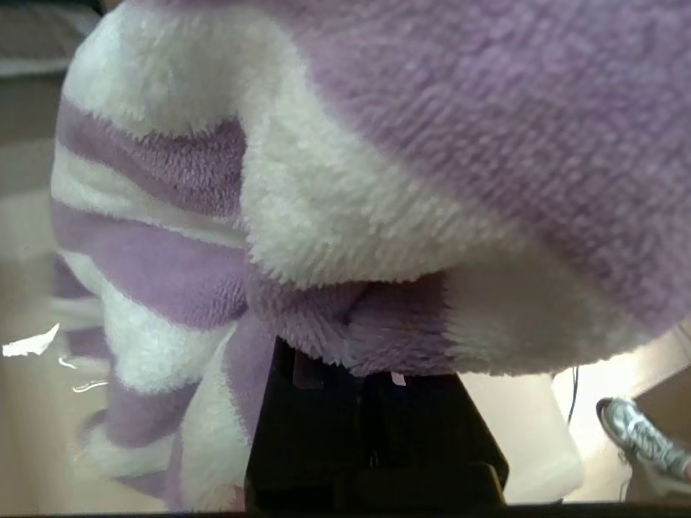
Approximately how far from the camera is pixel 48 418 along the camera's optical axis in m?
0.264

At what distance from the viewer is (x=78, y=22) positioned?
0.266 metres

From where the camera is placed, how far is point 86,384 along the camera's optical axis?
0.274 m

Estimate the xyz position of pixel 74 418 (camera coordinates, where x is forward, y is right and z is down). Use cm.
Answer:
(26.8, -16.5, 9.7)

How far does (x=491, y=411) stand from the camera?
0.355 metres

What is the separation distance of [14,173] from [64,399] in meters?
0.148

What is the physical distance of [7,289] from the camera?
0.271 m

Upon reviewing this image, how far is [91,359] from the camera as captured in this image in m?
0.277

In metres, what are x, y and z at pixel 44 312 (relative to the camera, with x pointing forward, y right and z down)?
(0.274, -0.188, 0.034)

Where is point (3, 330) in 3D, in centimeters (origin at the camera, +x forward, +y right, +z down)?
(26.6, -20.9, 4.4)

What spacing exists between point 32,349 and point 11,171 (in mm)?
115

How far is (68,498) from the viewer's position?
0.260 metres

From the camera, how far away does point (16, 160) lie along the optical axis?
11.13 inches

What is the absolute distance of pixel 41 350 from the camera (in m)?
0.270
